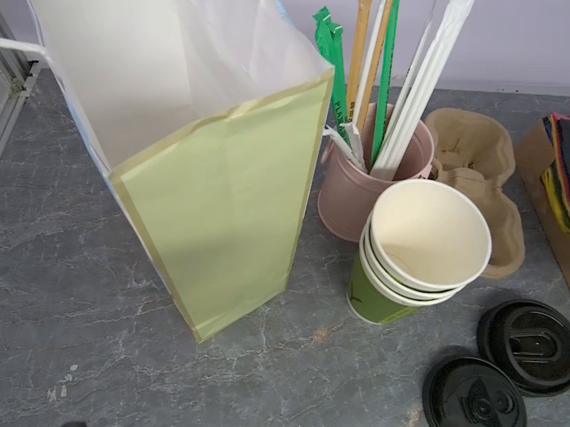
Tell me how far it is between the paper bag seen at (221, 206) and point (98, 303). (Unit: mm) As the crow flies, the paper bag seen at (221, 206) to point (98, 303) is 260 millimetres.
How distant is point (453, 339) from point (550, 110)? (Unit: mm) The direct distance between point (550, 110) and point (453, 339) works out to 393 millimetres.
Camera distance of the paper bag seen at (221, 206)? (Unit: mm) The paper bag seen at (221, 206) lies at roughly 194 millimetres from the camera.
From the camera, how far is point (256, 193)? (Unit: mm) The distance between the lens and point (256, 193) is 206 millimetres.
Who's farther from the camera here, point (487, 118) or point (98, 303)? Given point (487, 118) and point (98, 303), the farther one from the lens is point (487, 118).
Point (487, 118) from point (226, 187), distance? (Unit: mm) Going straight from point (487, 118) to point (226, 187) covers 417 millimetres.
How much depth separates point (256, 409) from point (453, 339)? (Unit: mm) The front-to-back separation from point (256, 409) back to point (453, 339) is 54 millimetres.
